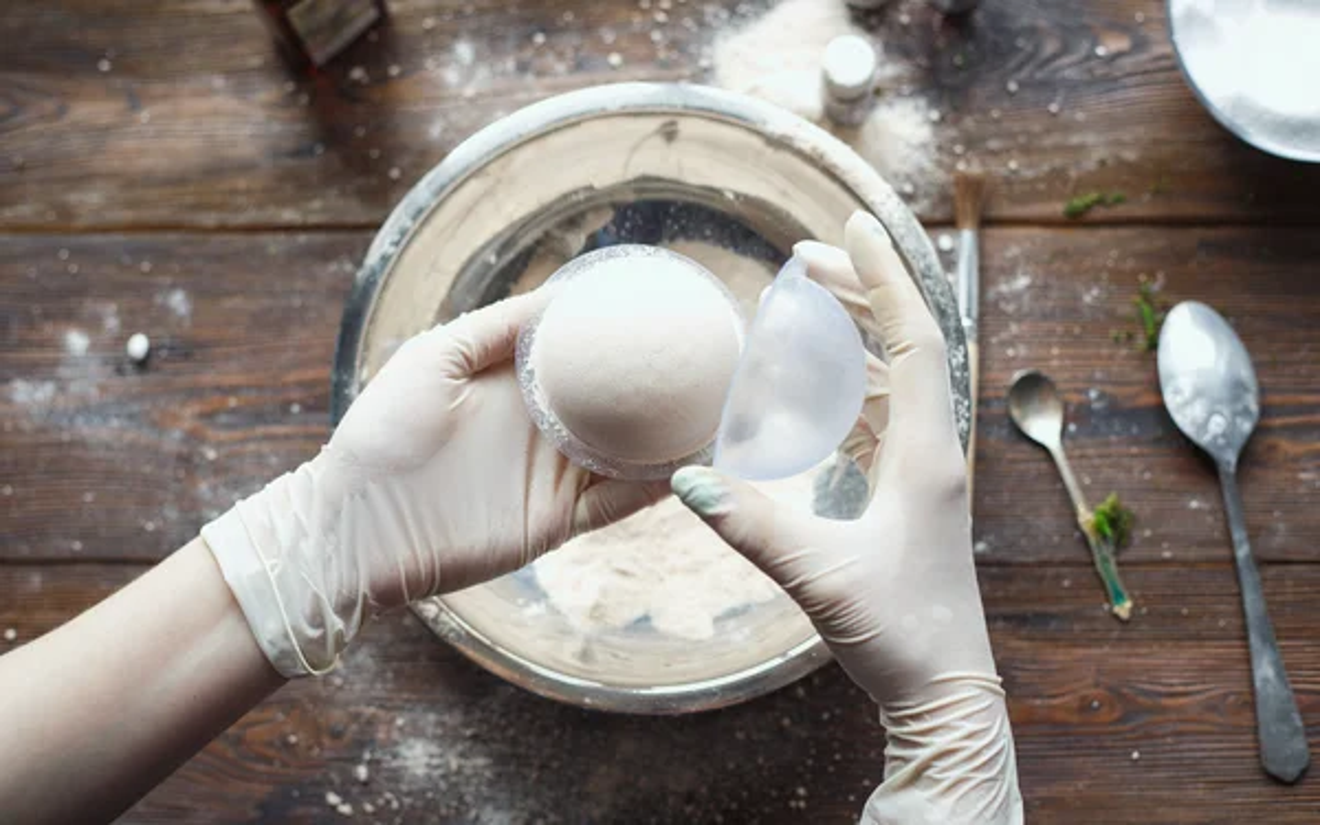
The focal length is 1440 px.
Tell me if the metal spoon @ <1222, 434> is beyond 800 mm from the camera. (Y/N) N
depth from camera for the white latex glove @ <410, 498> 487 mm
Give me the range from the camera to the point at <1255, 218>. 578 mm
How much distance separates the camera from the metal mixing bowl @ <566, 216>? 562 mm
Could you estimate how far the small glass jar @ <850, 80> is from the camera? 556 mm
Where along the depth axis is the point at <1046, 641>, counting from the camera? 557 mm
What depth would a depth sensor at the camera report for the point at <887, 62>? 587 mm
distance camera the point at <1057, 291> 573 mm
